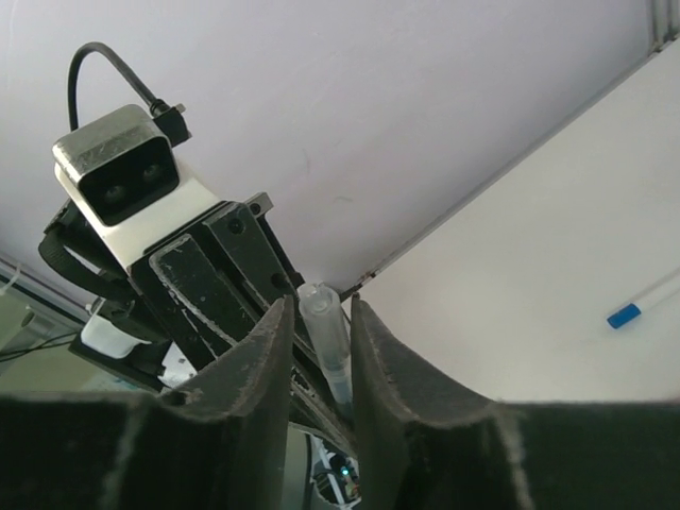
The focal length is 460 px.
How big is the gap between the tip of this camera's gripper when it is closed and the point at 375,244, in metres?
0.686

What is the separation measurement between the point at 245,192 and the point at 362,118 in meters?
0.208

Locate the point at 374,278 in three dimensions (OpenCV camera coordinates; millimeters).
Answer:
(58, 40, 778)

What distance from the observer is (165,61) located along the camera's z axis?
55.0 centimetres

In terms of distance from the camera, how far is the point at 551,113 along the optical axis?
815mm

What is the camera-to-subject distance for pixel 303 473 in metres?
0.625

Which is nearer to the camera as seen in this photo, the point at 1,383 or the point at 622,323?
the point at 622,323

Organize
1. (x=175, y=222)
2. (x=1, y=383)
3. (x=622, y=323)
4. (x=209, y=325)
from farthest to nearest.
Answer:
(x=1, y=383)
(x=622, y=323)
(x=175, y=222)
(x=209, y=325)

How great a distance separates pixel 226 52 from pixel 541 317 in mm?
522

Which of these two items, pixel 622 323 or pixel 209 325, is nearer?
pixel 209 325

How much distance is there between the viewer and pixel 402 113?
2.329ft

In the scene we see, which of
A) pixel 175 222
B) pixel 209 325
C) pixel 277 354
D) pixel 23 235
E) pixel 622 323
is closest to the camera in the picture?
pixel 277 354

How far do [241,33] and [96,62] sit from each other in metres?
0.175

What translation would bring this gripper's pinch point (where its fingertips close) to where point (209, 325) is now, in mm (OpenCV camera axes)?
(-51, 14, 50)

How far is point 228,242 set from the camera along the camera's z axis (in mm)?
210

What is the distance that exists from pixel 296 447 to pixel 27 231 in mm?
473

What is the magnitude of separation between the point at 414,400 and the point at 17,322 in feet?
2.394

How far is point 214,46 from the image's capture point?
22.18 inches

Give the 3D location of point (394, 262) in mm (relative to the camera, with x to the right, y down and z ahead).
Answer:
(91, 13, 775)

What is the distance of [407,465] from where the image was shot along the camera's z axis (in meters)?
0.053

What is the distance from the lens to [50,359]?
0.676 meters

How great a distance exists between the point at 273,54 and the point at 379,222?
0.335 metres

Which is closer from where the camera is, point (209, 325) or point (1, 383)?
point (209, 325)

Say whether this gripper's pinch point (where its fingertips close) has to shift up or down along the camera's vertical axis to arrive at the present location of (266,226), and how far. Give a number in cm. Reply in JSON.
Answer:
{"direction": "up", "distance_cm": 3.2}

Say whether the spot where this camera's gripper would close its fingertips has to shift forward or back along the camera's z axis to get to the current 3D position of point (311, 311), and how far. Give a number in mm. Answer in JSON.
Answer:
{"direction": "back", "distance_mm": 25}

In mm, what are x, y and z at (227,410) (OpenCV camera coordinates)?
(-16, 23, 66)

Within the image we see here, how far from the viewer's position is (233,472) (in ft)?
0.176
